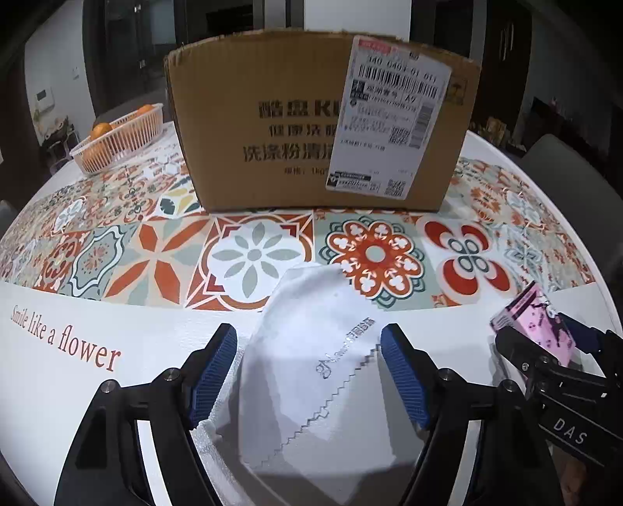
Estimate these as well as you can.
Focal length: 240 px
larger camera distance pixel 198,277 or pixel 331,237: pixel 331,237
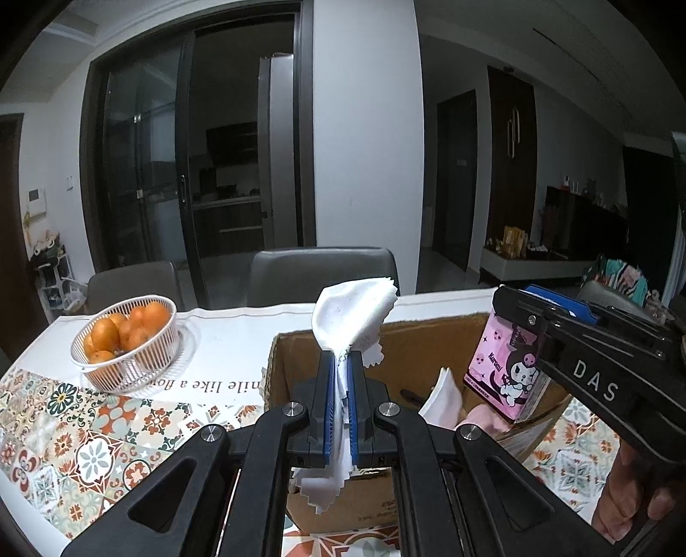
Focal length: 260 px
larger camera distance pixel 275,318 or pixel 437,286: pixel 437,286
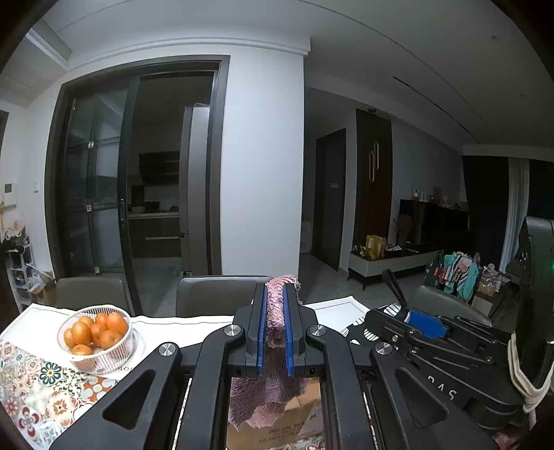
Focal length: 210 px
larger camera distance pixel 389,323 or pixel 332,212: pixel 332,212
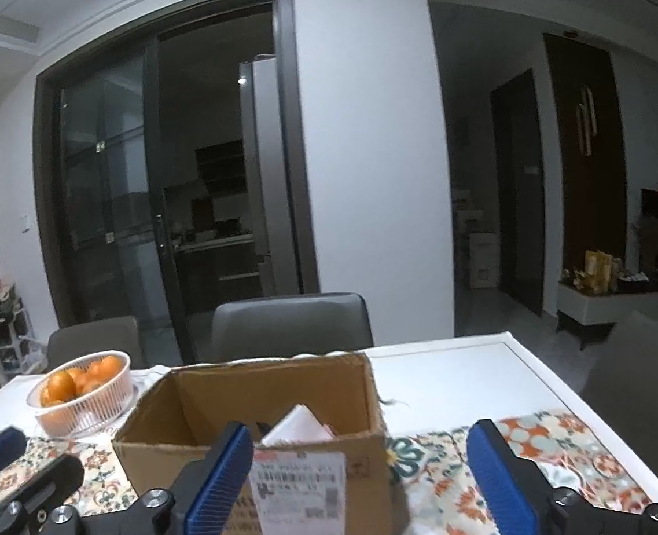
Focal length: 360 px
larger camera distance pixel 121,326 or pixel 118,421: pixel 121,326
